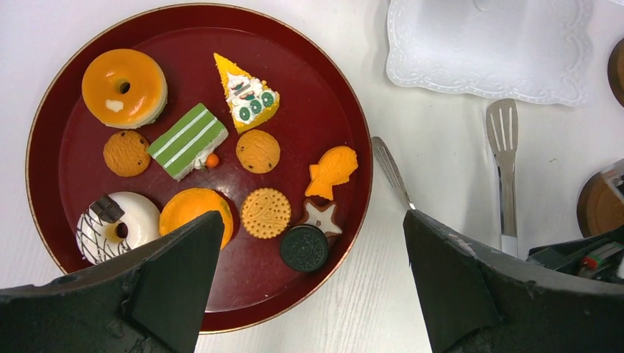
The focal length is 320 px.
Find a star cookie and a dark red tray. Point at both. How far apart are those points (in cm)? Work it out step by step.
Star cookie: pixel (321, 217), depth ≈ 30.6 cm
Dark red tray: pixel (346, 118), depth ≈ 33.1 cm
Gap in the image plane ≈ 10.3 cm
Depth gap = 33.1 - 30.6 = 2.5 cm
Total distance = sqrt(gap in the image plane^2 + depth gap^2) = sqrt(10.3^2 + 2.5^2) = 10.6 cm
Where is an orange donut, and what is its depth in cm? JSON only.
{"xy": [123, 87], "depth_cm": 28.1}
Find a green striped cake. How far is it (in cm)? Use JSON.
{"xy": [188, 141], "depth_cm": 27.8}
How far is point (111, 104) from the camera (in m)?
0.268
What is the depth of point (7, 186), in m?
0.283
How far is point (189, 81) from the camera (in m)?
0.310
